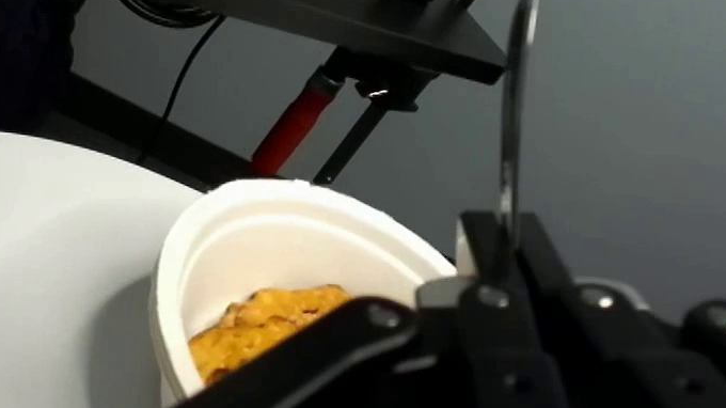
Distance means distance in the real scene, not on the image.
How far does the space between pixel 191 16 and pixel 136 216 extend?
54.1 centimetres

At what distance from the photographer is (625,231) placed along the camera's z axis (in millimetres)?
1781

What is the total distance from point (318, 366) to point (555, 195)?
170.0 cm

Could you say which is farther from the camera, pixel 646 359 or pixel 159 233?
pixel 159 233

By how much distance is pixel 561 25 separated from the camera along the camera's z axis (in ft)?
4.99

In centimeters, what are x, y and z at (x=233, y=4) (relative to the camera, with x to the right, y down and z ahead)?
(-5.6, -8.6, 33.4)

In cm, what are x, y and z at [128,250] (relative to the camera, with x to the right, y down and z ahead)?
(-9.5, 1.9, 31.7)

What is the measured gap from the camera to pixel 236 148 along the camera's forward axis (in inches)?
67.20

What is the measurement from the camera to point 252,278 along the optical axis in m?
0.30

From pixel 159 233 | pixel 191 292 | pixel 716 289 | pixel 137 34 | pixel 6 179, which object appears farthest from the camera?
pixel 716 289

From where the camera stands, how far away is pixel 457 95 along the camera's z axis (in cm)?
163.9

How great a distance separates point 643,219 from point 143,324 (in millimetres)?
1622

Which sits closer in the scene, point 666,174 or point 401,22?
point 401,22

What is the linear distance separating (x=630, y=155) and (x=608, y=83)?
179 millimetres

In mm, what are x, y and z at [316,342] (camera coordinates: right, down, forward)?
(-7, 20, 115)

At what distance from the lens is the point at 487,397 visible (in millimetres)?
96

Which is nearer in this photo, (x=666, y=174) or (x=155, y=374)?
(x=155, y=374)

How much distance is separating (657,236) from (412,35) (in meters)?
1.51

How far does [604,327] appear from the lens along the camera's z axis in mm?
120

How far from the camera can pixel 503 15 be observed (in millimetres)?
1517

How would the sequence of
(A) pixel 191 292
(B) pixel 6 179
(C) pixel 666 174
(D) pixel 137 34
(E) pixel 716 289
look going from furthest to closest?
(E) pixel 716 289 > (C) pixel 666 174 > (D) pixel 137 34 > (B) pixel 6 179 > (A) pixel 191 292

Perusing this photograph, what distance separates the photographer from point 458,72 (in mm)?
450

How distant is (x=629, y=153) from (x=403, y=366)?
1.65 metres
